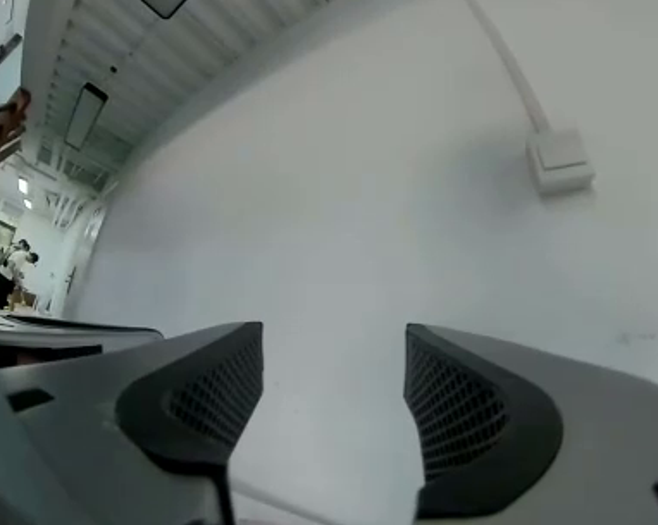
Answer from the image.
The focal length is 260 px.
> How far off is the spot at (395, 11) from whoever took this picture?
about 0.594 m
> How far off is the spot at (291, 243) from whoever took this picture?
about 0.582 m
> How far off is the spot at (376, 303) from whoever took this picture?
about 0.440 m
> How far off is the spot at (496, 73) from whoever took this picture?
about 0.379 m
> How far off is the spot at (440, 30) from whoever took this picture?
about 0.476 m
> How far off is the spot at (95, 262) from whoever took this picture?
about 1.838 m
